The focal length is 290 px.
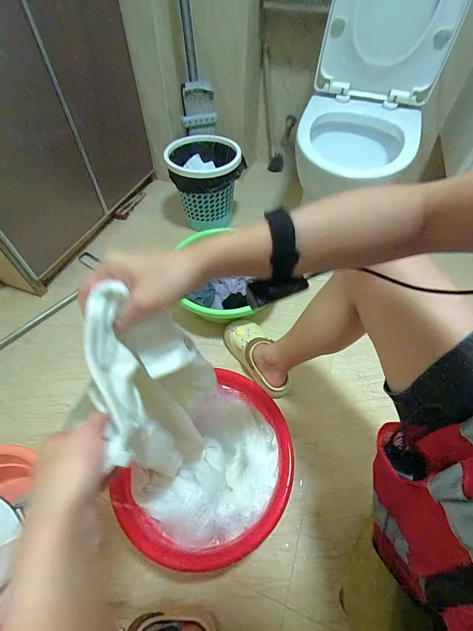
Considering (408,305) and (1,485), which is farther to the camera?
(1,485)

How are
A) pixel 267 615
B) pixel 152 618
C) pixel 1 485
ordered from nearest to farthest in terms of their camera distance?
pixel 152 618
pixel 267 615
pixel 1 485

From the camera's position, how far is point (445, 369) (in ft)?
1.190

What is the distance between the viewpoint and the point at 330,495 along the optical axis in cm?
65.0

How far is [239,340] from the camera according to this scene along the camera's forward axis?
31.64 inches

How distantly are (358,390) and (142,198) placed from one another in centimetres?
112.9

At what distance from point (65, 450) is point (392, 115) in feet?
3.979

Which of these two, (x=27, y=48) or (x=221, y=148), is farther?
(x=221, y=148)

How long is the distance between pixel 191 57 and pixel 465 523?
133.4 centimetres

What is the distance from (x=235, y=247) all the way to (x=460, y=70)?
3.816 feet

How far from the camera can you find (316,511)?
2.067 ft

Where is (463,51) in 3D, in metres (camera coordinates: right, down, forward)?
(0.663, -0.771, 0.835)

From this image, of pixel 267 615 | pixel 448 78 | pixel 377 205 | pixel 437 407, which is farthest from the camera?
pixel 448 78

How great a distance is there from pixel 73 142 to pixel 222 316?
0.727 m

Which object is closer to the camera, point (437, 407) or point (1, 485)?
point (437, 407)

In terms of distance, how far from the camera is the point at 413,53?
32.51 inches

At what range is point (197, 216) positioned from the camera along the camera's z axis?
1083 mm

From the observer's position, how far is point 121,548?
592 mm

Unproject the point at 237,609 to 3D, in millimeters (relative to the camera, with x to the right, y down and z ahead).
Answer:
(1, 560, 544)

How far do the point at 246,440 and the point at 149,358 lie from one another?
0.412 m

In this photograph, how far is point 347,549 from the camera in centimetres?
60.0

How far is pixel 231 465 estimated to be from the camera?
60.7cm

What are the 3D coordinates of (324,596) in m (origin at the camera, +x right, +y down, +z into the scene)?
(0.173, 0.550, 0.559)
